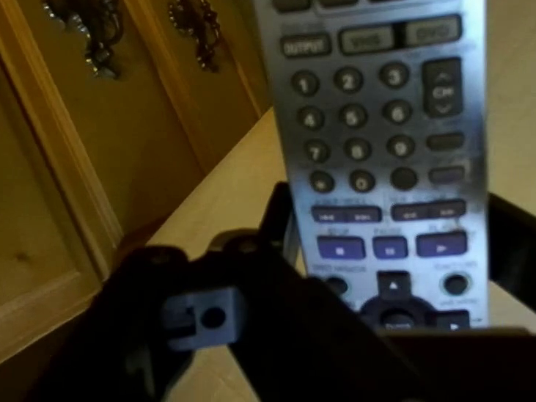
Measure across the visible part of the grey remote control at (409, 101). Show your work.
Actual size ≈ 5.1 cm
Endpoints: (273, 104), (485, 100)
Apparent size = √((485 - 273)² + (104 - 100)²) = 212 px
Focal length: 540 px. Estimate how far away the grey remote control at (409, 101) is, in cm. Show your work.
Distance from the camera = focal length × actual size / apparent size = 540 × 5.1 / 212 = 13.0 cm
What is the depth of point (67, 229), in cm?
30.8
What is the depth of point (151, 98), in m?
0.425
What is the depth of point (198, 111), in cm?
47.9
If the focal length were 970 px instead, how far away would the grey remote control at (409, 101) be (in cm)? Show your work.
Distance from the camera = focal length × actual size / apparent size = 970 × 5.1 / 212 = 23.3 cm
